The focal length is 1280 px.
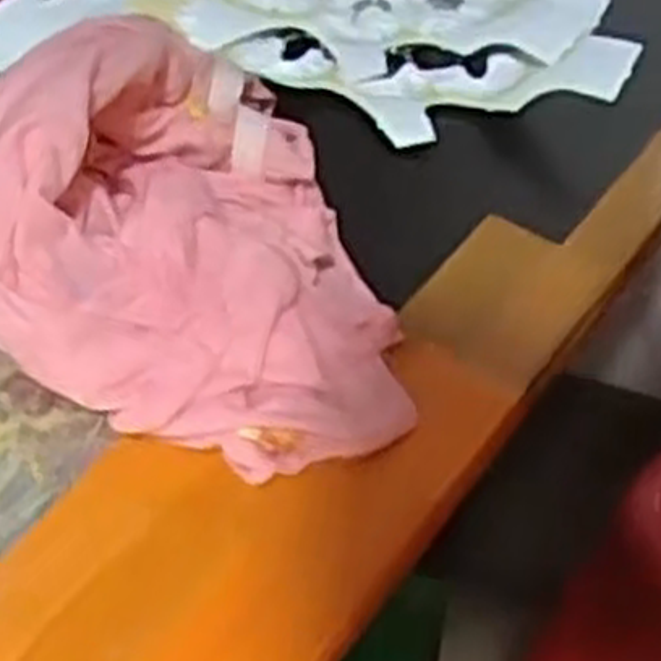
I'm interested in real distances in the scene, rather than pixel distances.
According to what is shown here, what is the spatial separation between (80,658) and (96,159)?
16.2 centimetres

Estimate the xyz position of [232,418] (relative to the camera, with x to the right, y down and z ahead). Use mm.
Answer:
(-25, 22, 327)

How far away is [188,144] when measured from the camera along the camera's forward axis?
39.4 cm

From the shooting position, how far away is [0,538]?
304 mm

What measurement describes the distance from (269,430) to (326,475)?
1.8 centimetres

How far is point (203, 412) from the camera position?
327 millimetres

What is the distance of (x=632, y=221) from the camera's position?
1.346 ft

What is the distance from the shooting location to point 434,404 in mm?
351

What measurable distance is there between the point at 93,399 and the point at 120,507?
3.1cm

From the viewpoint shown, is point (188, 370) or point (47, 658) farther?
point (188, 370)

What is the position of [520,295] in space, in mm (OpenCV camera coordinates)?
(55, -11, 386)

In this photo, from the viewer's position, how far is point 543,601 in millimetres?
1033

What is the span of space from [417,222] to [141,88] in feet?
0.395

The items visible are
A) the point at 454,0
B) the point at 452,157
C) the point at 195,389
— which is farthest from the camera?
the point at 454,0

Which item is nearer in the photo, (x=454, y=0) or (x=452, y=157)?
(x=452, y=157)

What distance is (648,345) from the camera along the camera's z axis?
820 mm

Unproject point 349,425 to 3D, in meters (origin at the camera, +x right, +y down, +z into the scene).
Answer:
(0.004, 0.024, 0.334)

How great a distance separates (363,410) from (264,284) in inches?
1.69

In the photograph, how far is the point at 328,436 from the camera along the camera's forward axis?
1.080 feet

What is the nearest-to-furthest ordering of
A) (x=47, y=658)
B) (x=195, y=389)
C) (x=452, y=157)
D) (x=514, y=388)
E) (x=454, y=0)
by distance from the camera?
(x=47, y=658)
(x=195, y=389)
(x=514, y=388)
(x=452, y=157)
(x=454, y=0)

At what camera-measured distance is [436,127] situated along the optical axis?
0.438 meters

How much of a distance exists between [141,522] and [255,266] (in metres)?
0.079

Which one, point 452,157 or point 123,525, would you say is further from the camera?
point 452,157
